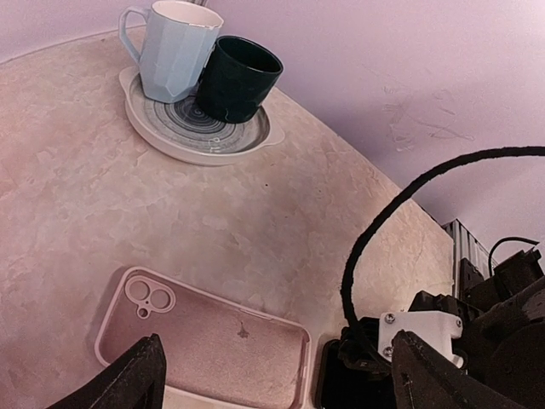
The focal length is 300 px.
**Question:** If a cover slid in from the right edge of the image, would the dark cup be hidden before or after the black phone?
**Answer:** after

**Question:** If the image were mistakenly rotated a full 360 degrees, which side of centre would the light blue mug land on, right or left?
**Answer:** left

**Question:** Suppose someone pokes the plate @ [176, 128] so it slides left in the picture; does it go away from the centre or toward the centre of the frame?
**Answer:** away from the centre

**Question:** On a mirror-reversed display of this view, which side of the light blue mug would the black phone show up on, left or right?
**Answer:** left

